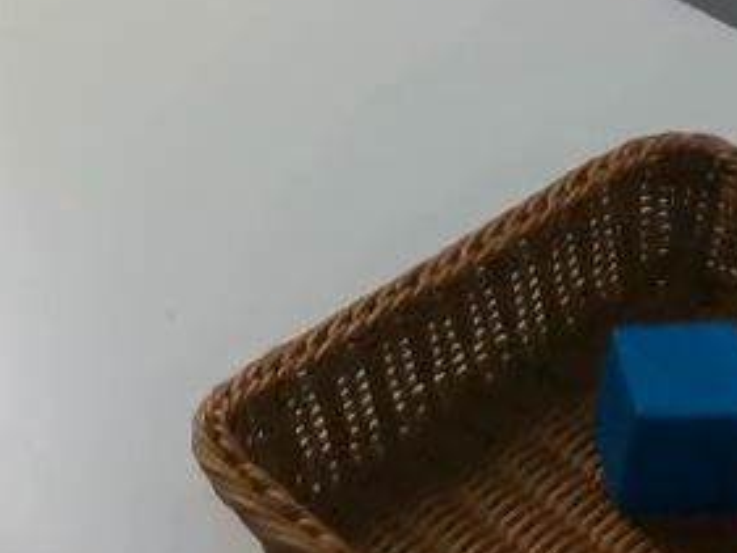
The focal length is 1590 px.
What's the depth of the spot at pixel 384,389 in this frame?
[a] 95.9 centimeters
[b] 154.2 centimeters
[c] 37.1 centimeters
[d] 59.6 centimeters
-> [d] 59.6 centimeters
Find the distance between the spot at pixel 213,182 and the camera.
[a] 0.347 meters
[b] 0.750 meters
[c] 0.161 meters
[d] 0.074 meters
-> [b] 0.750 meters
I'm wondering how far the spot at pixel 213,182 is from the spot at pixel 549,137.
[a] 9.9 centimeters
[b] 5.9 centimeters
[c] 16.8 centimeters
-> [c] 16.8 centimeters
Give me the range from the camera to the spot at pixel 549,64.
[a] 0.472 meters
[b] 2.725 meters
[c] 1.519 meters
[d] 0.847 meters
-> [d] 0.847 meters
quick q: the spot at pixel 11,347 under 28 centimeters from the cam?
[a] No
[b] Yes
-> [a] No
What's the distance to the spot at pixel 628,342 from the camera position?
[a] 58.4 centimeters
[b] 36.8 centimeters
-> [a] 58.4 centimeters
